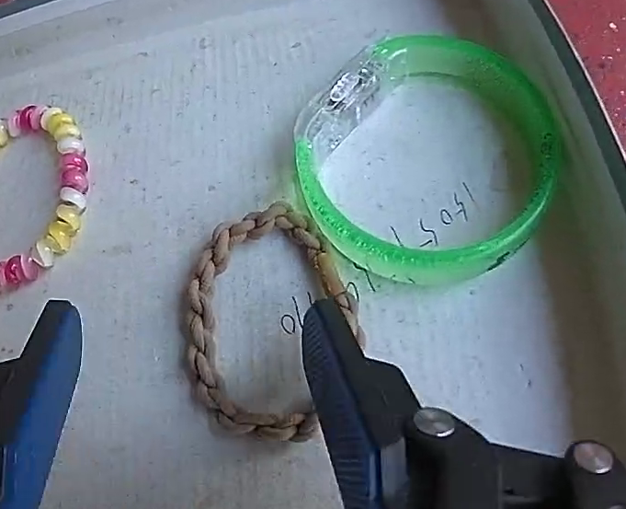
> What's the depth to the point at [260, 425]? A rough figure will do.
About 13 cm.
> depth from camera for the tray seen at [608, 189]
A rough figure will do.
About 12 cm.
> Give me the direct distance from the point at [82, 142] to the tray seen at [608, 189]. A rough figure will do.
About 16 cm.
> is the camera less than 9 cm away from the point at [82, 142]
True or false?
False.
> Need the farther of the point at [117, 36] and the point at [475, 108] from the camera.
The point at [117, 36].
> Tell me how far it is between the point at [260, 425] and the point at [10, 315]. A rough figure will do.
About 9 cm.
> What's the depth to the point at [216, 128]? A rough figure will do.
About 17 cm.
